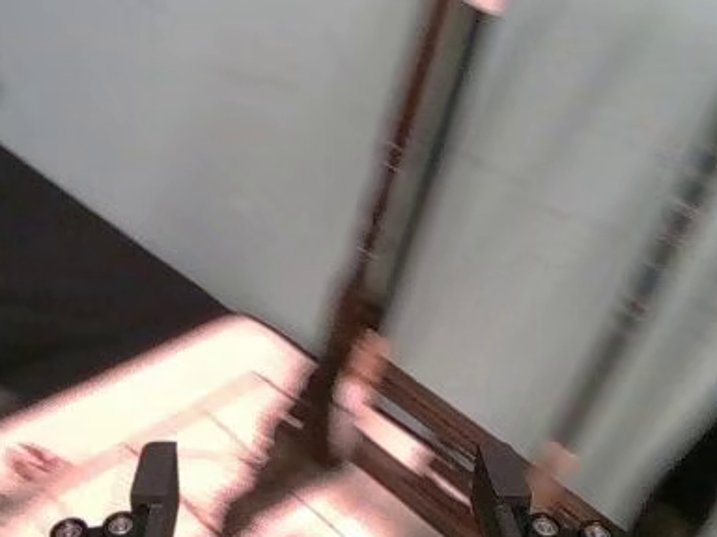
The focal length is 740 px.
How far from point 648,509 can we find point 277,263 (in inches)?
11.97

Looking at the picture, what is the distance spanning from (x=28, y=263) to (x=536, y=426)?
358 millimetres

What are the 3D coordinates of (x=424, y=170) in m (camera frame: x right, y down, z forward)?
(0.025, -0.039, 0.290)

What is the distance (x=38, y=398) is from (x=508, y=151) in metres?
0.29

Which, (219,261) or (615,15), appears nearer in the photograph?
(615,15)

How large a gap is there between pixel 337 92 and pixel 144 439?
0.751ft

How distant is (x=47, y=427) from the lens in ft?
1.28

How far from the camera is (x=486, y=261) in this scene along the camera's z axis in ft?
1.34

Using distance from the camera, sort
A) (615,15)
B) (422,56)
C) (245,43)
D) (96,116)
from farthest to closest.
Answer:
(96,116)
(245,43)
(615,15)
(422,56)

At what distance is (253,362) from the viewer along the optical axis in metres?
0.48

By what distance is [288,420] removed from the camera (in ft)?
1.14

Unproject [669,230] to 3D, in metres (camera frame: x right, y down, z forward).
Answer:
(0.096, -0.012, 0.238)

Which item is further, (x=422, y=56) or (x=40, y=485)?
(x=40, y=485)

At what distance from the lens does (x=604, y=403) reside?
394mm

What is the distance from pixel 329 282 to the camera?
48.0cm

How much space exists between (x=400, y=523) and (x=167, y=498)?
281 millimetres

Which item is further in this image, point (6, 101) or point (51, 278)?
point (6, 101)

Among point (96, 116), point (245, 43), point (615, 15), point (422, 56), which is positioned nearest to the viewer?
point (422, 56)

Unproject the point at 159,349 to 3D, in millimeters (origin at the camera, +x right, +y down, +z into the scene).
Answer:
(-129, 52, 469)

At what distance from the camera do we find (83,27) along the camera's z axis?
1.809 feet

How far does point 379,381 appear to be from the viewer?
325 mm

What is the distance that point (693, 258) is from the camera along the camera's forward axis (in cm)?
34.9

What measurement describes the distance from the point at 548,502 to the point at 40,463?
0.821 feet
